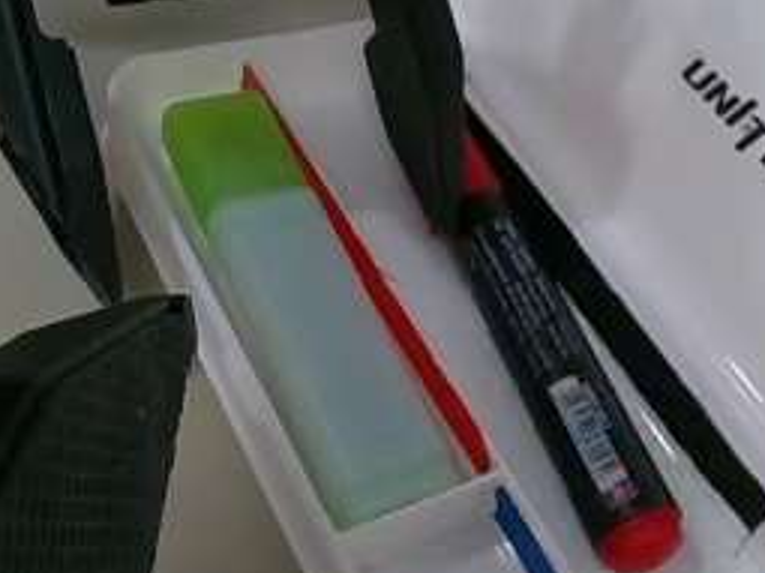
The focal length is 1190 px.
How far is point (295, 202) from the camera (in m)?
0.267
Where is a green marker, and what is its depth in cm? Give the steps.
Position in the image: (349, 400)
Opposite edges: (237, 332), (355, 273)
Size in pixels = sqrt((355 - 237)**2 + (332 - 273)**2) = 132 px
Real size ~ 2.8 cm
Depth = focal length * real size / size in pixels = 1190 * 2.8 / 132 = 25.2 cm
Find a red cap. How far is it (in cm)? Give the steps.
Position in the image: (643, 541)
Opposite edges: (603, 563), (678, 526)
Size in pixels = sqrt((678 - 603)**2 + (563 - 526)**2) = 84 px
Real size ~ 1.7 cm
Depth = focal length * real size / size in pixels = 1190 * 1.7 / 84 = 24.1 cm
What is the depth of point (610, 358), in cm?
27.6
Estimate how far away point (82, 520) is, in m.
0.077
